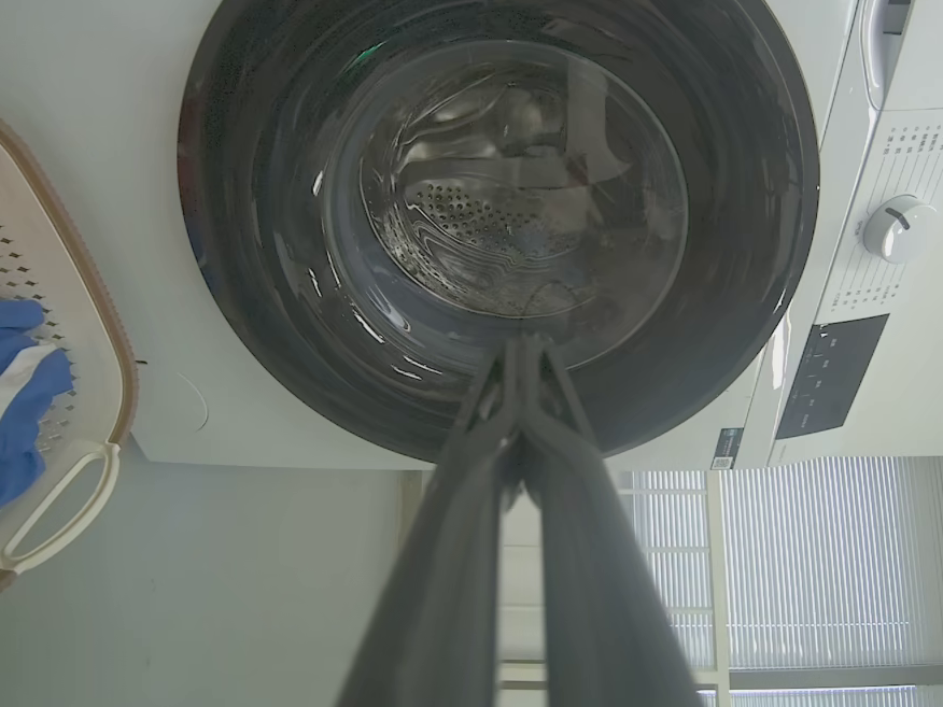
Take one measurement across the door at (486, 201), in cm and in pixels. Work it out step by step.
True size: about 49.6 cm
Opposite edges: (182, 201), (816, 201)
Apparent size = 816 - 182 = 634 px
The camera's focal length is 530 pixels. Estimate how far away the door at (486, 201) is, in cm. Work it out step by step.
Depth = focal length * true size / apparent size = 530 * 49.6 / 634 = 41.5 cm
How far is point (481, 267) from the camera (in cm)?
53.5
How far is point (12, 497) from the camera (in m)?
0.372
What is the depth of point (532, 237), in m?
0.512
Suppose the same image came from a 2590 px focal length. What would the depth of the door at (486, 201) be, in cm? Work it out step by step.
Depth = focal length * true size / apparent size = 2590 * 49.6 / 634 = 202.6 cm
